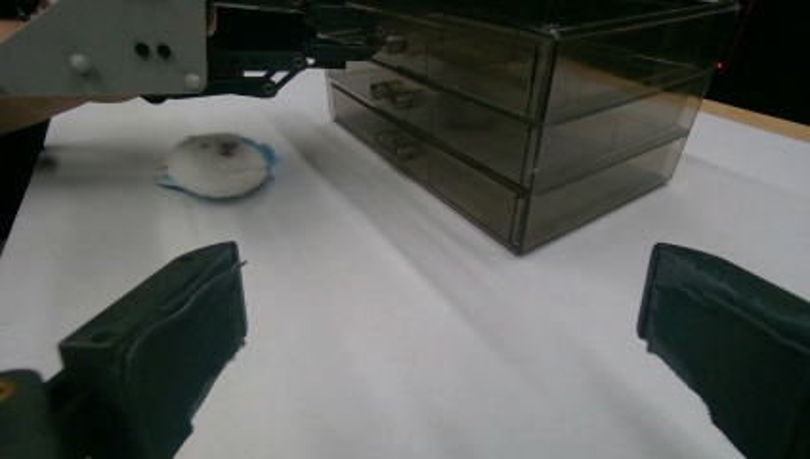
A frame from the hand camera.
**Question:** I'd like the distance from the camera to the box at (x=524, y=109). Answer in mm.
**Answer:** 175 mm

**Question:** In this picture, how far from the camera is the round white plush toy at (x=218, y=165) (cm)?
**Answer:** 24.5 cm

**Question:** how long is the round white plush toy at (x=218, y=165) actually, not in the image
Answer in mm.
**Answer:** 59 mm

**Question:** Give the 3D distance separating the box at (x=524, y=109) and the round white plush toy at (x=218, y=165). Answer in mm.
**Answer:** 176 mm

